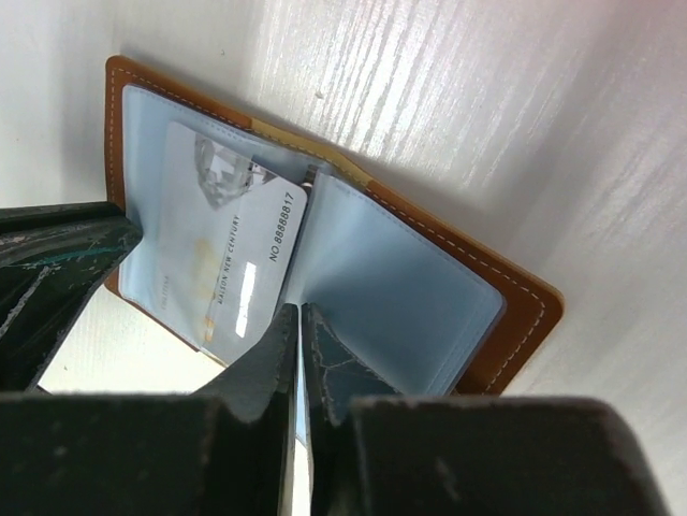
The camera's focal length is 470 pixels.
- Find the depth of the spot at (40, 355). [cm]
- 16 cm
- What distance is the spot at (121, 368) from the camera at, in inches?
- 9 in
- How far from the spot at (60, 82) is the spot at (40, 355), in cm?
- 10 cm
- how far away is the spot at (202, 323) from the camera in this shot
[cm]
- 17 cm
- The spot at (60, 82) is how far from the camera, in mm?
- 169 mm
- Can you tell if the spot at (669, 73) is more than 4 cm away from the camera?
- yes
